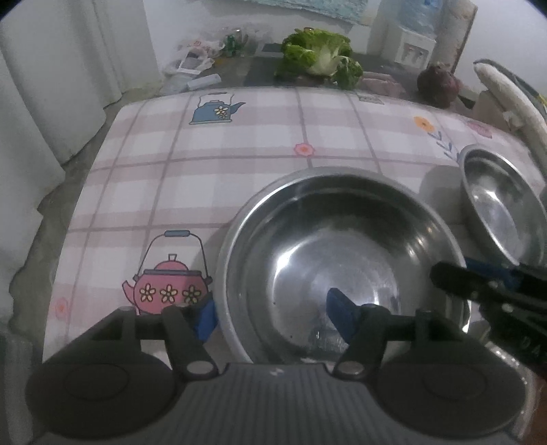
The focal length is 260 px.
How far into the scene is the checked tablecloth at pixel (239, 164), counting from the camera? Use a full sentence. The camera is separated from the checked tablecloth at pixel (239, 164) by 24.4 cm.
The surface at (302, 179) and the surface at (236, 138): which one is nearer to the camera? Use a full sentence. Out of the surface at (302, 179) and the surface at (236, 138), closest to the camera is the surface at (302, 179).
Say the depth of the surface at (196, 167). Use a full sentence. Judging by eye, the surface at (196, 167) is 24.2 cm from the camera.
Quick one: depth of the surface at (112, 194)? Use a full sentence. The estimated depth of the surface at (112, 194) from the camera is 22.7 cm.
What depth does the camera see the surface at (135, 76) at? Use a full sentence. Measured from the camera, the surface at (135, 76) is 113.5 cm away.
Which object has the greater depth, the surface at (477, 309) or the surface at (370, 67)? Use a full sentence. Ranking the surface at (477, 309) and the surface at (370, 67) by depth, the farther comes out as the surface at (370, 67).
